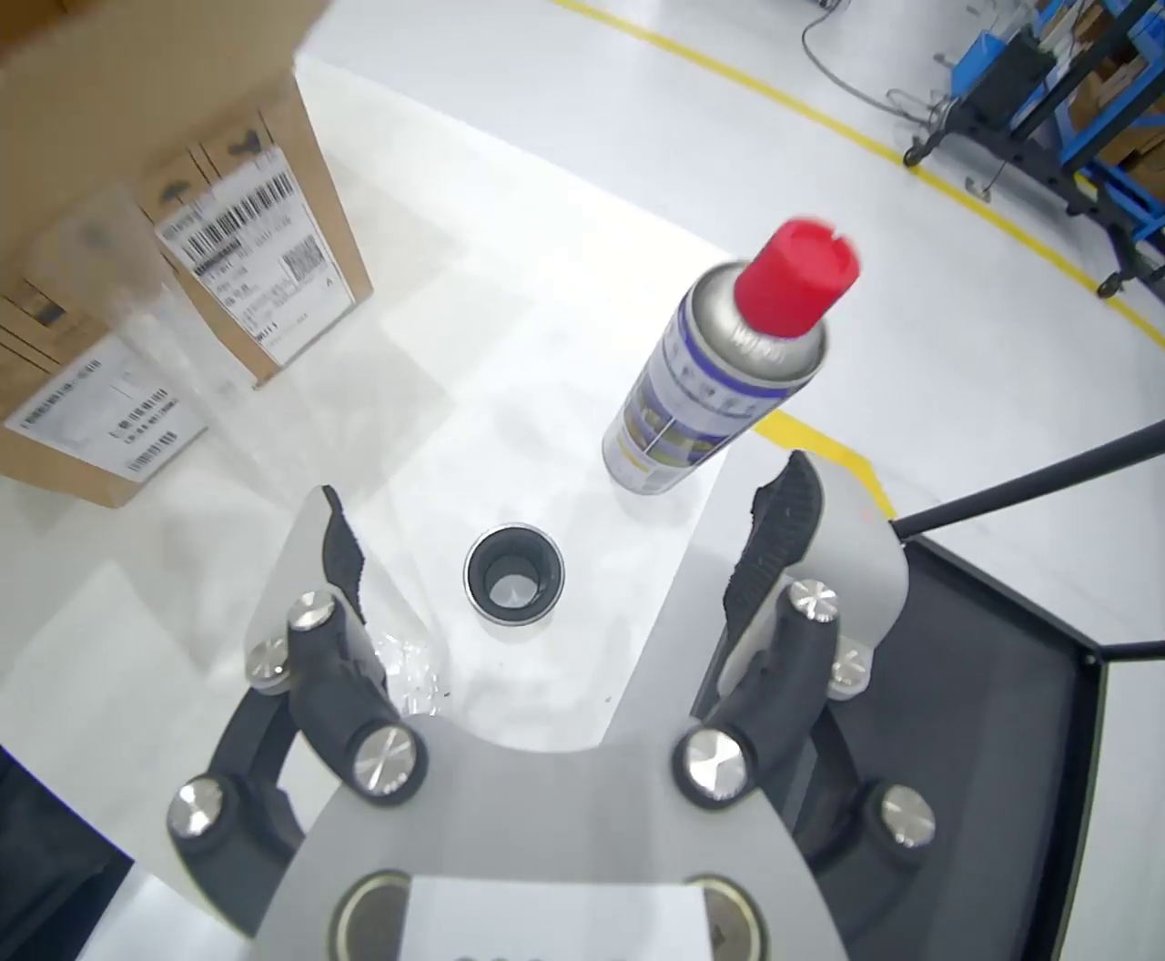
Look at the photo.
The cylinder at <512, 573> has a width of 4.9 cm.
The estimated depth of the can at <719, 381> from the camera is 17.1 cm.
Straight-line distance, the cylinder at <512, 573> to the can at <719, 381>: 18.1 cm.
